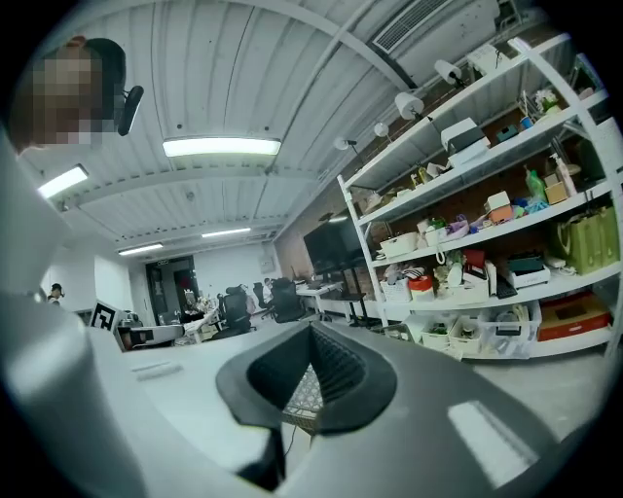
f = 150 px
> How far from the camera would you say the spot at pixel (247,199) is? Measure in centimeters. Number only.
291
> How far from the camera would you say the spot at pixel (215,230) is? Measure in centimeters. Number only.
334
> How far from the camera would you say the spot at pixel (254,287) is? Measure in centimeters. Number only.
433
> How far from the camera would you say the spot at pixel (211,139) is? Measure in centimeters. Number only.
101
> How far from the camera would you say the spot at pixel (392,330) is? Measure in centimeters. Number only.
73
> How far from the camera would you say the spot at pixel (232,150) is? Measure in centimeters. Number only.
124
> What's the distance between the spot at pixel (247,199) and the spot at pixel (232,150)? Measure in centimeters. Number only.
176
